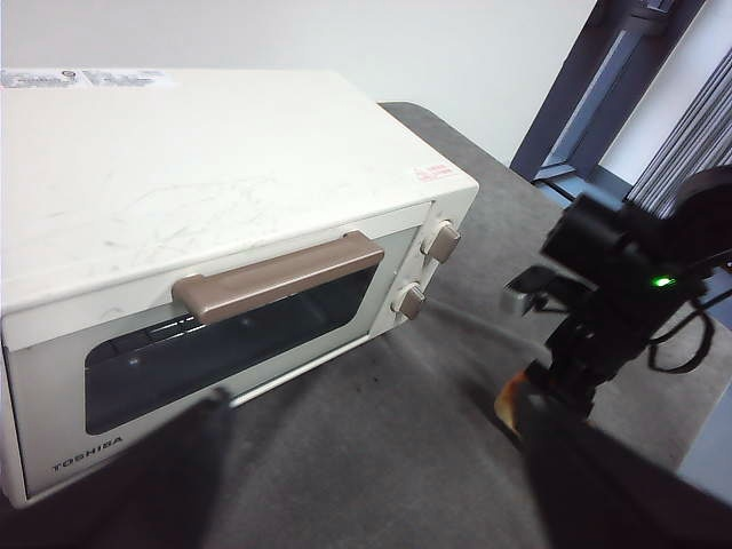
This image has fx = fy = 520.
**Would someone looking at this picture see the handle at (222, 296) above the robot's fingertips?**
Yes.

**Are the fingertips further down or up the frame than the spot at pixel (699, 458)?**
Up.

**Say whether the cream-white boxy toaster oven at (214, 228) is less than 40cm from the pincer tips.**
Yes.

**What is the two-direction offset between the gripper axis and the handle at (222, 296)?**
7.8cm to the left, then 3.2cm down.

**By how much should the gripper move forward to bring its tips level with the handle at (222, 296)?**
13.9cm.

